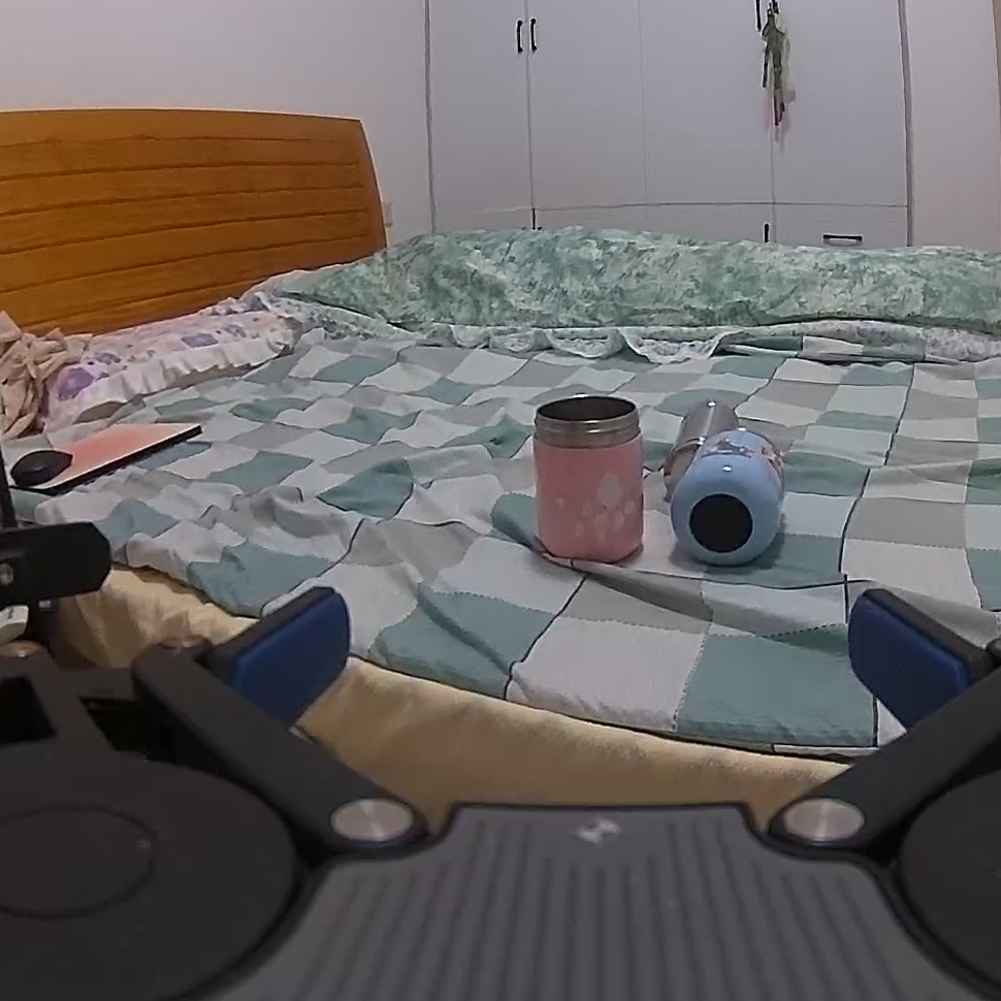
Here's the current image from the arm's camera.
The maximum extent of the pink cup is roughly 12.6cm.
The pink cup is approximately 7.7cm in width.
